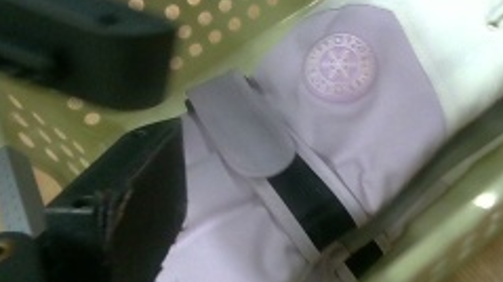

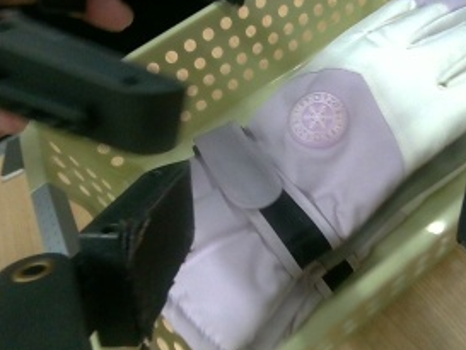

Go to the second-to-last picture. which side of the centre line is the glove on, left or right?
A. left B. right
B

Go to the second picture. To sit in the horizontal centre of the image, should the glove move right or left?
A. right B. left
B

